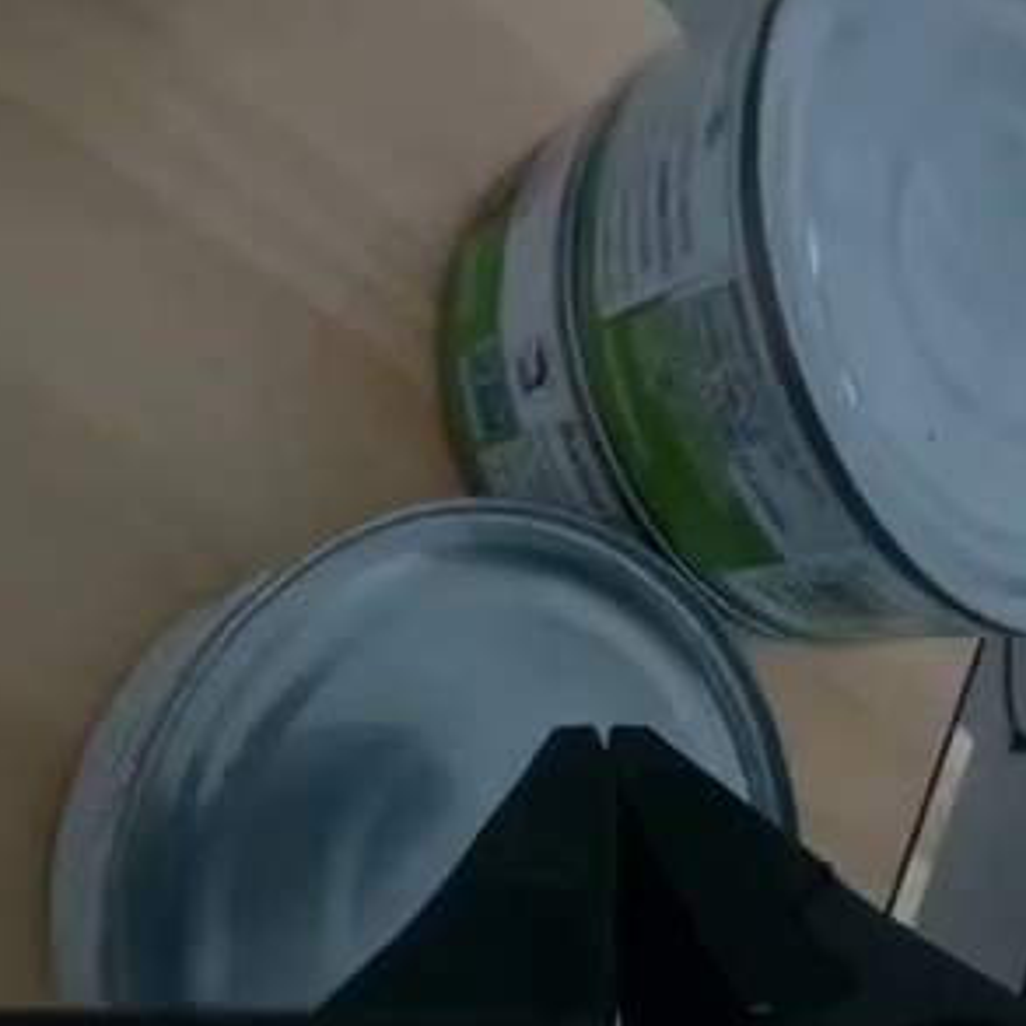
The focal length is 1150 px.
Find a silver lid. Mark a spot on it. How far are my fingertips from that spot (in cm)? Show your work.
Where the fingertips would meet: at (596, 768), depth ≈ 10.9 cm
Silver lid: at (481, 625), depth ≈ 12.4 cm
Forward = object depth − fingertip depth = 12.4 − 10.9 = 1.5 cm
Right of the fingertips ≈ -1.1 cm
Down from the fingertips ≈ -1.3 cm
Distance = √(forward² + right² + down²) = √(1.5² + (-1.1)² + (-1.3)²) = 2.3 cm
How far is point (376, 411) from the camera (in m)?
0.15
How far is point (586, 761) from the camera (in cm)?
9.4
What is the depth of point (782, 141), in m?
0.11
